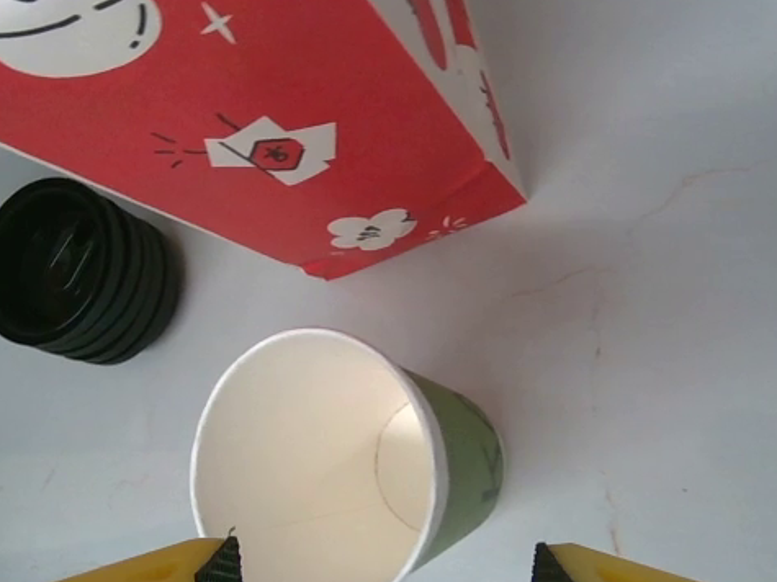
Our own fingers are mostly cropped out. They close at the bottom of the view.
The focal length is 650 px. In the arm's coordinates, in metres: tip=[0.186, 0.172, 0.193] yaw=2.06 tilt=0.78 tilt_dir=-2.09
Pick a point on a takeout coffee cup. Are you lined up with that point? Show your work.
Takeout coffee cup: at (332, 497)
Where the gripper would land if it went straight down: (602, 498)
Offset right in the image ≈ -0.101 m
Offset up in the image ≈ -0.001 m
Image right, in the arm's axes = (cos(yaw), sin(yaw)) = (cos(2.06), sin(2.06)) = (-0.470, 0.883)
Image up, in the arm's axes = (-sin(yaw), cos(yaw)) = (-0.883, -0.470)
Move = offset right × image right + offset up × image up = -0.101 × (-0.470, 0.883) + (-0.001) × (-0.883, -0.470) = (0.048, -0.089) m
New position = tip + move = (0.186, 0.172) + (0.048, -0.089) = (0.234, 0.083) m
Distance to move = √(0.048² + (-0.089)²) = 0.101 m
Lined up (within 0.02 m)? 0.101 ≥ 0.02, so no
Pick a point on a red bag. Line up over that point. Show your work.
Red bag: at (185, 97)
Where the gripper would land if it went straight down: (602, 498)
Offset right in the image ≈ -0.070 m
Offset up in the image ≈ 0.106 m
Image right, in the arm's axes = (cos(yaw), sin(yaw)) = (cos(2.06), sin(2.06)) = (-0.470, 0.883)
Image up, in the arm's axes = (-sin(yaw), cos(yaw)) = (-0.883, -0.470)
Move = offset right × image right + offset up × image up = -0.070 × (-0.470, 0.883) + 0.106 × (-0.883, -0.470) = (-0.061, -0.112) m
New position = tip + move = (0.186, 0.172) + (-0.061, -0.112) = (0.125, 0.060) m
Distance to move = √((-0.061)² + (-0.112)²) = 0.128 m
Lined up to begin with (within 0.02 m)? 0.128 ≥ 0.02, so no
